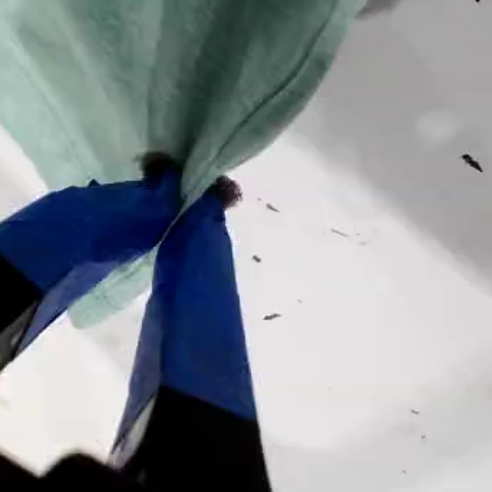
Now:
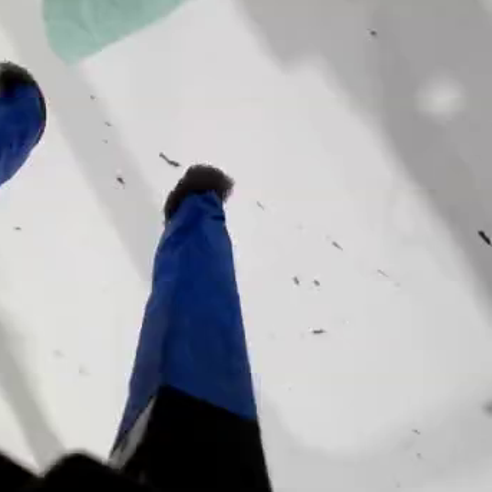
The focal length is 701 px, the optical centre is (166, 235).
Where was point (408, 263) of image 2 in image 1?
[365, 219]
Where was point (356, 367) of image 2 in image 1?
[327, 350]
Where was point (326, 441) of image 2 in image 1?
[310, 433]
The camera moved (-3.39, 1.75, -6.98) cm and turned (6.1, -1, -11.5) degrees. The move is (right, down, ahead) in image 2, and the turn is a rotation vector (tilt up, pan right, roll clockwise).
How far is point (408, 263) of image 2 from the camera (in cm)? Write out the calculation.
Match in image 1: (365, 219)
Lens distortion: small
With the camera's turn undone = (365, 219) rotated by (-6.1, 1, 11.5) degrees = (371, 335)
Disparity in y = 335 - 263 = 72 px
Pixels from centre = 335 - 235 = 100 px
Depth = (focal length · move down - pixels from centre · move ahead) / disparity = (701 · 1.75 - 100 · (-6.98)) / 72 = (1226.75 - (-698)) / 72 = 1924.75 / 72 = 26.7 cm
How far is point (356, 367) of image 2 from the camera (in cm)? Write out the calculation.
Match in image 1: (327, 350)
Lens distortion: small
With the camera's turn undone = (327, 350) rotated by (-6.1, 1, 11.5) degrees = (310, 461)
Disparity in y = 461 - 367 = 94 px
Pixels from centre = 461 - 235 = 226 px
Depth = (focal length · move down - pixels from centre · move ahead) / disparity = (701 · 1.75 - 226 · (-6.98)) / 94 = (1226.75 - (-1577.48)) / 94 = 2804.23 / 94 = 29.8 cm
